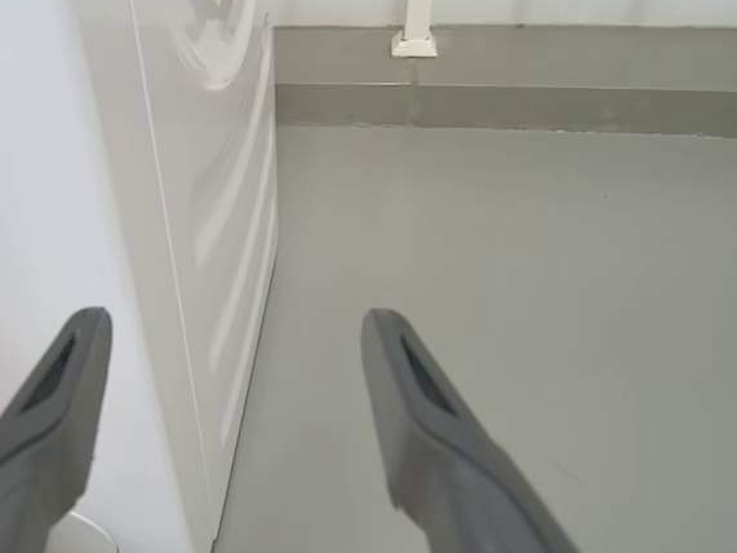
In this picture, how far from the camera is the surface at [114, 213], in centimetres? 23.8 cm
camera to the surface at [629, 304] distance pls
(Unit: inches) 31.3 in
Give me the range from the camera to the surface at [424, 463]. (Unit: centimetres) 8.6 cm
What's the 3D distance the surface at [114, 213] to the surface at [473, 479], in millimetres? 201 mm
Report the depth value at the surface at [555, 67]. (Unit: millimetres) 1113 mm
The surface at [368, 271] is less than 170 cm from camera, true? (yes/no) yes
